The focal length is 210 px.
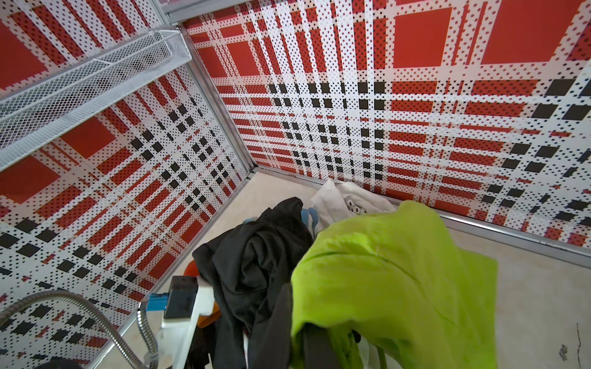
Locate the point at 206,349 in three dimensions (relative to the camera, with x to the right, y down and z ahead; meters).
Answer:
(-0.108, 0.185, 0.241)

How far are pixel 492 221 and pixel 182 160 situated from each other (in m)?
0.790

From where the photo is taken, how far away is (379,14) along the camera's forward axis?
30.4 cm

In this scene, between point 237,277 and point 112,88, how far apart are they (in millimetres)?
429

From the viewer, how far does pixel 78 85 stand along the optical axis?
0.364 metres

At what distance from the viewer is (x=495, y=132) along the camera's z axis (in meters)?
0.343

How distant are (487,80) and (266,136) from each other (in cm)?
51.9

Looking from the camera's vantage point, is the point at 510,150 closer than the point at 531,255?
Yes

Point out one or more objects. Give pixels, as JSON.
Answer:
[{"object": "black garment", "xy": [255, 265]}]

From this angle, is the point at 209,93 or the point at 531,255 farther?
the point at 209,93

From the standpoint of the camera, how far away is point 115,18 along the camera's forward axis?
42.3 centimetres

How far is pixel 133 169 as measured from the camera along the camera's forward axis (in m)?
0.505

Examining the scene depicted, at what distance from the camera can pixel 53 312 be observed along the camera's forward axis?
1.442 ft

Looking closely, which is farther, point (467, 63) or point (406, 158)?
point (406, 158)

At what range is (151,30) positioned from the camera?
0.471 metres

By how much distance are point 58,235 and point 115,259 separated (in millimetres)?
126

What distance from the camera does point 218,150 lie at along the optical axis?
0.695m

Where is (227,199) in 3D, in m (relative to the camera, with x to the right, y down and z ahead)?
(-0.263, 0.064, 0.761)
